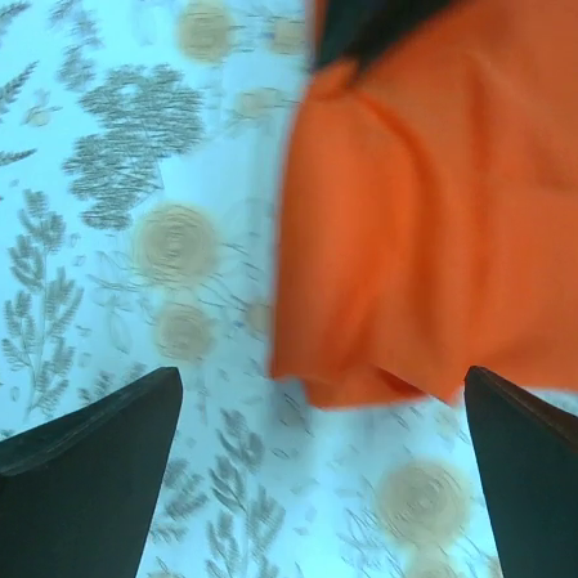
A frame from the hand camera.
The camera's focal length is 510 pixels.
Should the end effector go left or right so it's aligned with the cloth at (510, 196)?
right
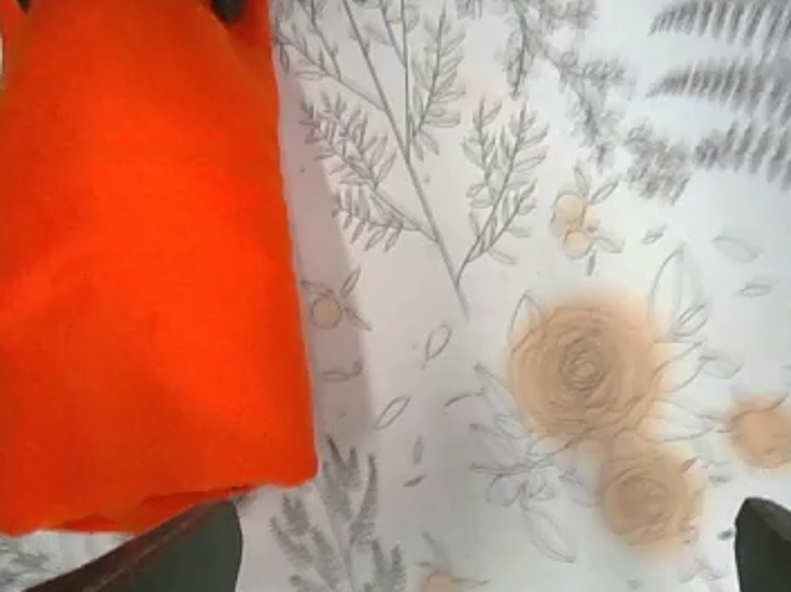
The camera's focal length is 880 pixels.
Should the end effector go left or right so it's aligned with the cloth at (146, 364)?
left
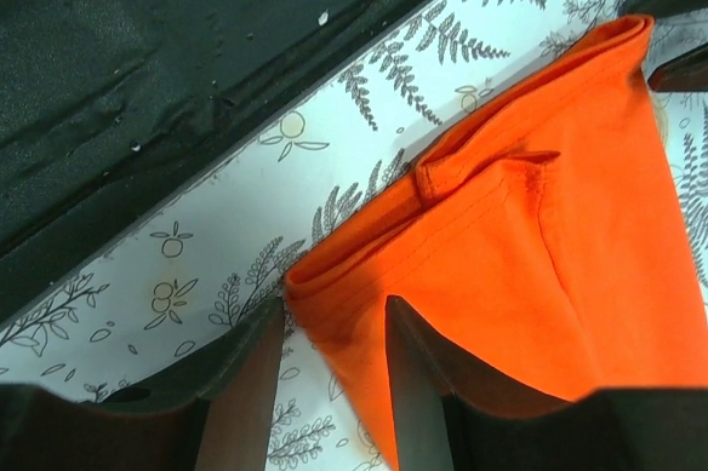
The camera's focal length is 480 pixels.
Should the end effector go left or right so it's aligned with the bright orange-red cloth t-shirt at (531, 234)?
right
